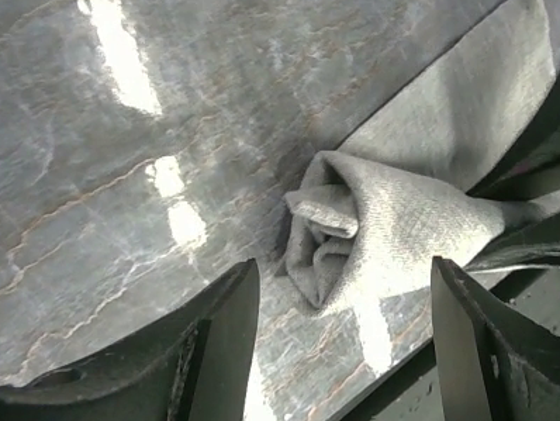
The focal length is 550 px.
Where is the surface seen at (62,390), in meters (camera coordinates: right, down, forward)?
(-0.026, 0.021, 0.069)

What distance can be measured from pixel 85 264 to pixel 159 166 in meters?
0.037

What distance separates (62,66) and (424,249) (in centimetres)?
13.6

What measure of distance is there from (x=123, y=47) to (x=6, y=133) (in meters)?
0.039

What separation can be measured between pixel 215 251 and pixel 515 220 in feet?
0.433

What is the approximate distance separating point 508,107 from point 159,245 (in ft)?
0.623

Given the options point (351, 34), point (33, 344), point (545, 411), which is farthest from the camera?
point (351, 34)

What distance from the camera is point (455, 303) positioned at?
0.108 m

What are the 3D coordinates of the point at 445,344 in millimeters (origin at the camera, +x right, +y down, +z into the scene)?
(37, 30, 119)

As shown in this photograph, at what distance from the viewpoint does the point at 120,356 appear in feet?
0.286

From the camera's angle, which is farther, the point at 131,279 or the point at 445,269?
the point at 131,279

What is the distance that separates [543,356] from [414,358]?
238 millimetres

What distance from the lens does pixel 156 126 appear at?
0.176 m

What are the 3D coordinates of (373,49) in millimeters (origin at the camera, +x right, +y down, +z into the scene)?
(37, -63, 214)

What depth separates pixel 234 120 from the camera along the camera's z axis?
0.191 m

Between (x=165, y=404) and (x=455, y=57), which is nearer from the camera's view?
(x=165, y=404)

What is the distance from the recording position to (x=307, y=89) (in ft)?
0.665

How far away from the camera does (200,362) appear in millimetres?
92

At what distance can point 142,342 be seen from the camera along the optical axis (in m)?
0.093

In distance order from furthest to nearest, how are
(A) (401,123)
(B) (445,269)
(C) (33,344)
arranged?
(A) (401,123), (C) (33,344), (B) (445,269)

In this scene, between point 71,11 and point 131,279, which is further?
point 131,279

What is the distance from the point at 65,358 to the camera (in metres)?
0.185

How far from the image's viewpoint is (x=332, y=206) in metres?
0.200
